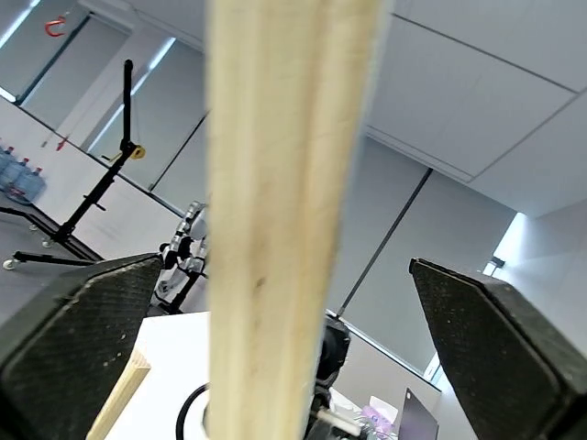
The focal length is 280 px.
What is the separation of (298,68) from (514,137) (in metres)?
2.264

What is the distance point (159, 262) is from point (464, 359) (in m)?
0.083

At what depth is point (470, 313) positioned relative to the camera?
0.221 ft

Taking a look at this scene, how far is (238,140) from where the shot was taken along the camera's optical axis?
0.076 metres

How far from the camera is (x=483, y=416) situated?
0.061 meters

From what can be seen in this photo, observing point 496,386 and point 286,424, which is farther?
point 286,424

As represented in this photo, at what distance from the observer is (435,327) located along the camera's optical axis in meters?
0.083

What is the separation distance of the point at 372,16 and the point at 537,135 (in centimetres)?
220.3

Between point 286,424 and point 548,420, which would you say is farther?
point 286,424

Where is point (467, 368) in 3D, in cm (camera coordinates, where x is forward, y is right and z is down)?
(6.8, 4.2, 3.1)

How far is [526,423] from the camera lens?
50 mm

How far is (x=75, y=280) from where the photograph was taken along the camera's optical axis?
61 mm

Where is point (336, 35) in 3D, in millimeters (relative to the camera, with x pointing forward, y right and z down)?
(66, 10, -48)

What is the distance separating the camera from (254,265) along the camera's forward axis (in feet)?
0.289

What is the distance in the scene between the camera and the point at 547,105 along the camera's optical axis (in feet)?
4.727

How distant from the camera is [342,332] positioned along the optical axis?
206mm

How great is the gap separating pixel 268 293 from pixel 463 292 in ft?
0.181

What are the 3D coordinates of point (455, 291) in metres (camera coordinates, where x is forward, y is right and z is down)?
(0.074, 0.043, 0.014)

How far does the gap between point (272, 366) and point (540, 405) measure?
0.246 feet

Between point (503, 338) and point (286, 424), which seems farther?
point (286, 424)
